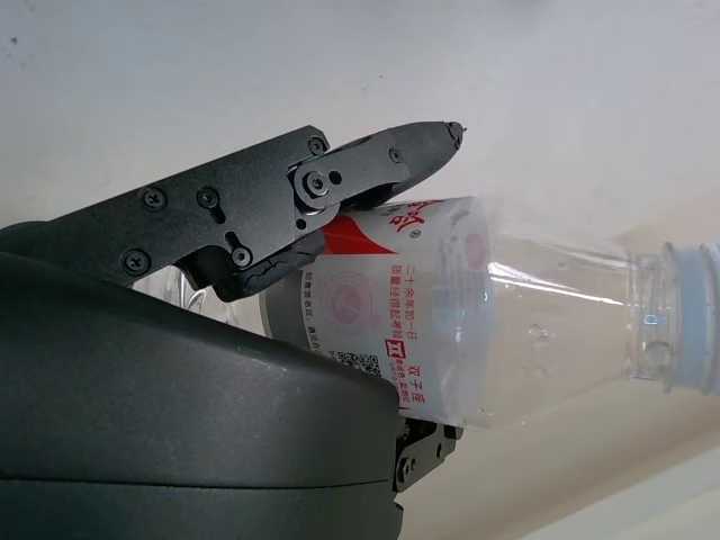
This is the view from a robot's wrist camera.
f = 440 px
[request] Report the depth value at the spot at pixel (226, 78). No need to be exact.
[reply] about 0.20 metres
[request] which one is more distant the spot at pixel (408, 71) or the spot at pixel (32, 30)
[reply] the spot at pixel (408, 71)
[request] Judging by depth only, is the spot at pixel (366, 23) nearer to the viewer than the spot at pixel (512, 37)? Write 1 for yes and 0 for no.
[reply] 1
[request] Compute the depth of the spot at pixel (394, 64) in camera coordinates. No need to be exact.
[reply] about 0.23 metres
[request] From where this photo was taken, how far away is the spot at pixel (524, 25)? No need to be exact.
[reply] about 0.25 metres
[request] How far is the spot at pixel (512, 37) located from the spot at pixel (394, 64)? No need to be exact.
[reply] about 0.08 metres
